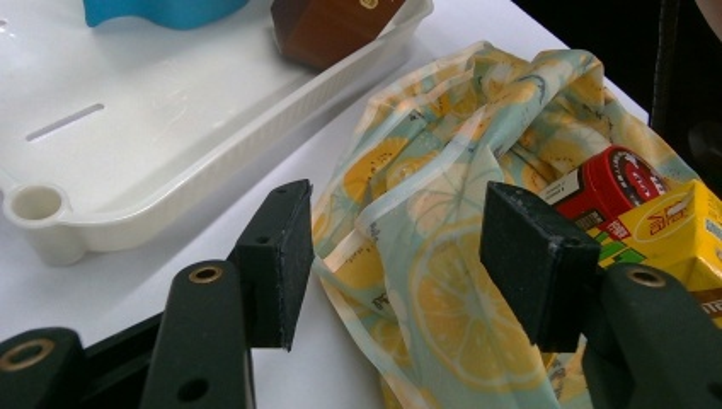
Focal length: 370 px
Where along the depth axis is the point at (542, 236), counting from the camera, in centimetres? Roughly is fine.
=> 7 centimetres.
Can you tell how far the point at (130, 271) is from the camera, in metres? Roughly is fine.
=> 0.15 metres.
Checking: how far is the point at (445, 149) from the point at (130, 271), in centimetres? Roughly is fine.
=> 14 centimetres.
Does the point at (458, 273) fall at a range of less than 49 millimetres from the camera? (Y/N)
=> N.
